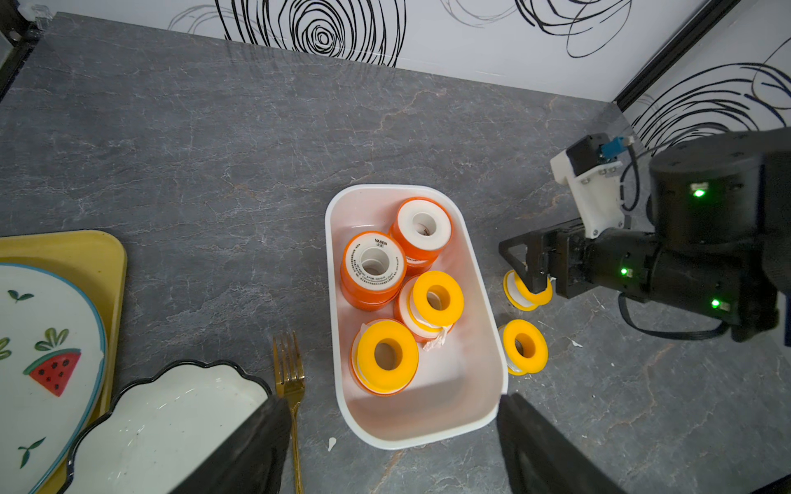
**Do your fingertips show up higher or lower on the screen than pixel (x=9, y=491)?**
The fingertips are higher in the photo.

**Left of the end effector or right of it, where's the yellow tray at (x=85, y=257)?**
Relative to the gripper, the yellow tray at (x=85, y=257) is on the left.

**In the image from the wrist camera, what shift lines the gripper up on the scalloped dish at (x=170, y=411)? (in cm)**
Aligning the claw with the scalloped dish at (x=170, y=411) in the tool frame takes 19.1 centimeters left and 13.4 centimeters down.

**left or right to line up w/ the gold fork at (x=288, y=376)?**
To line up with the gold fork at (x=288, y=376), the gripper must shift left.

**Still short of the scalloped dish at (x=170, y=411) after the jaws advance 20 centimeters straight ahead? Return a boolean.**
false

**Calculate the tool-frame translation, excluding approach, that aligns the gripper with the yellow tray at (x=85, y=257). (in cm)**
To center the yellow tray at (x=85, y=257) on the tool axis, the gripper moves 30.7 centimeters left and 4.3 centimeters down.

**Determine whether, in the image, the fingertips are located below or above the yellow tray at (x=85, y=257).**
In the image, the fingertips are below the yellow tray at (x=85, y=257).

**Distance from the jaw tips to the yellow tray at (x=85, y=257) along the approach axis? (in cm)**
The forward offset of the yellow tray at (x=85, y=257) from the gripper's fingertips along the gripper's axis is 18.1 centimeters.

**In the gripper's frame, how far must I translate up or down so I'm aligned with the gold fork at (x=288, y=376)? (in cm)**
The gripper's vertical error to the gold fork at (x=288, y=376), expressed in its own frame, is 14.2 centimeters down.

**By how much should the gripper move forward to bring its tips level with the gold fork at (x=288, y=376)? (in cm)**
In the pointing direction, the distance still to close between the jaws and the gold fork at (x=288, y=376) is 13.0 centimeters.

